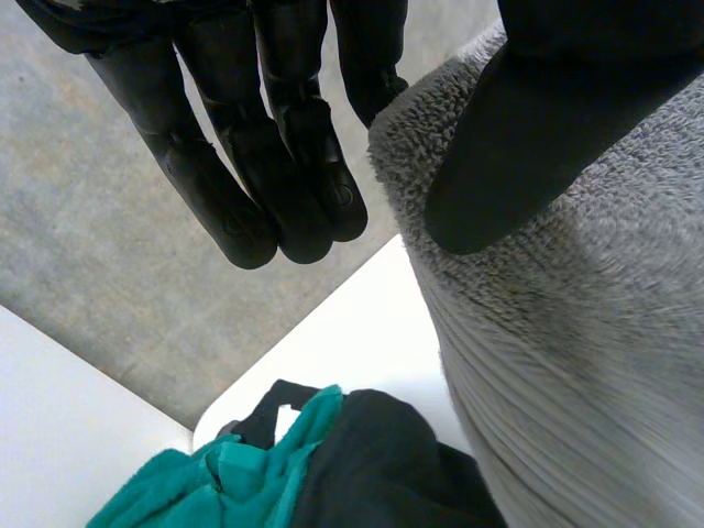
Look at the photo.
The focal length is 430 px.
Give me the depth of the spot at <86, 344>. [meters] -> 0.641
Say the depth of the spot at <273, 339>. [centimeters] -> 73.4
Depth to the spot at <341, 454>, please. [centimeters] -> 36.9
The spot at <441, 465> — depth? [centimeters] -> 32.6
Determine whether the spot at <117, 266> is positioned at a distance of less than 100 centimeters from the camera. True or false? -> true
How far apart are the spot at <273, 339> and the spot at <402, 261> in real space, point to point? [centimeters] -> 25.5
